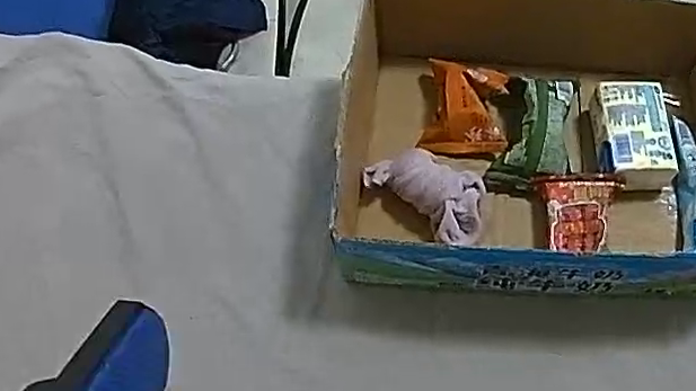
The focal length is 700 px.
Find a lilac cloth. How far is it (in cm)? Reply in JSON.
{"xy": [443, 192], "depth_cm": 55.2}
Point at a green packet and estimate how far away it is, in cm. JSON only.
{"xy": [549, 99], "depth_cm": 60.7}
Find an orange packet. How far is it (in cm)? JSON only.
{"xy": [463, 130], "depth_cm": 61.0}
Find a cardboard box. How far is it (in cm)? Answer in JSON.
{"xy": [593, 38], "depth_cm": 64.6}
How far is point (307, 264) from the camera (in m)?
0.564
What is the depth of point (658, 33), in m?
0.634
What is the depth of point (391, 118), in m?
0.646
